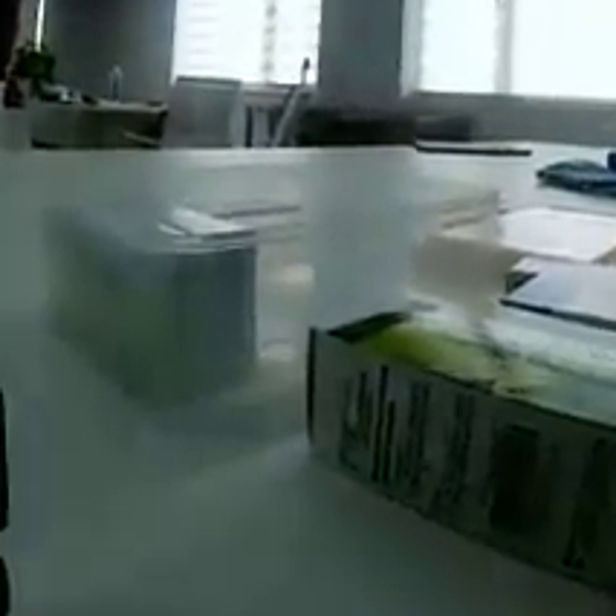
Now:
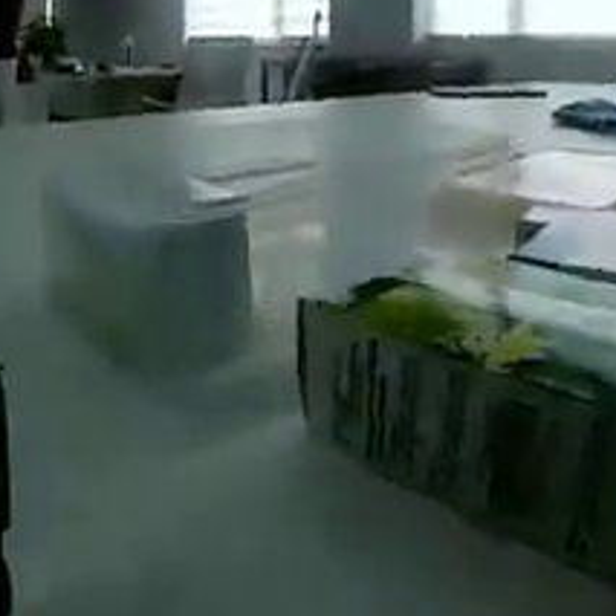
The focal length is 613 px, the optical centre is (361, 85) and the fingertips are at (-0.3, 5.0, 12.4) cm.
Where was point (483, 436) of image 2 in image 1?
[488, 460]
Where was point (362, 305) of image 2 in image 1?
[370, 336]
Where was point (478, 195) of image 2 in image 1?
[470, 245]
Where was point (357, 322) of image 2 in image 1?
[366, 351]
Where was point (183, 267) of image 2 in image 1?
[195, 295]
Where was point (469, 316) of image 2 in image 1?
[472, 350]
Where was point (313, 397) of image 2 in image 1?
[320, 424]
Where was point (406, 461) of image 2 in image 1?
[411, 484]
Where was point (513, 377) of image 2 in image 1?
[517, 401]
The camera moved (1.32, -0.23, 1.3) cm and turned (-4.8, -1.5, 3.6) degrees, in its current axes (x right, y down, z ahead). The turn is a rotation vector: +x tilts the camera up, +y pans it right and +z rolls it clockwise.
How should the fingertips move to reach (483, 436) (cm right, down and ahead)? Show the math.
Match in image 1: (488, 460)
Lens distortion: too large to triangulate
Depth: about 13.6 cm
Right of the camera: about 3.1 cm
Down from the camera: about 9.0 cm
From the fingertips = (right, down, depth) - fingertips = (3.1, 9.0, 13.6) - (-0.3, 5.0, 12.4) = (3.4, 4.0, 1.2) cm
Between the fingers? no
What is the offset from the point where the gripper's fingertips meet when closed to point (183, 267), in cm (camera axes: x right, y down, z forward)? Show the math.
Match in image 1: (195, 295)
Lens distortion: large, but it mostly cancels out here
Without the rotation = (195, 295) rotated by (4.8, 1.5, -3.6) degrees = (228, 247)
Shift in x = 228 - 183 = 45 px
Pixels from centre = 228 - 361 = -133 px
Depth = (focal length * move right - pixels from centre * move ahead) / shift = (613 * 1.32 - (-133) * 1.3) / 45 = (809.16 - (-172.9)) / 45 = 982.06 / 45 = 21.8 cm
Right of the camera: about -6.7 cm
Down from the camera: about 6.9 cm
From the fingertips = (right, down, depth) - fingertips = (-6.7, 6.9, 21.8) - (-0.3, 5.0, 12.4) = (-6.4, 1.9, 9.4) cm
Between the fingers? no
